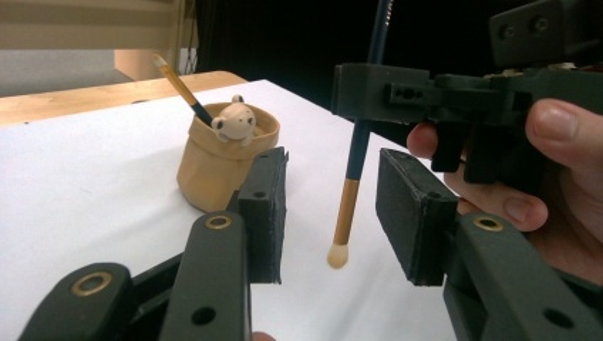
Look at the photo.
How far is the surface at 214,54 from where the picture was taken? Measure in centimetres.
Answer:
Estimated at 142.9 cm.
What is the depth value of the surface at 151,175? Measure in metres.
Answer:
Maybe 0.292 m.
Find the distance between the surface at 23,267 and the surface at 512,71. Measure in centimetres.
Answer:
Around 31.1 cm, point to point.
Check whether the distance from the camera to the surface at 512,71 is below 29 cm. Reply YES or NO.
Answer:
YES
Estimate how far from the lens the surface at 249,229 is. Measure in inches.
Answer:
I'd say 3.0 in.
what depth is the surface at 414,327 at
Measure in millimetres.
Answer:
Approximately 236 mm.
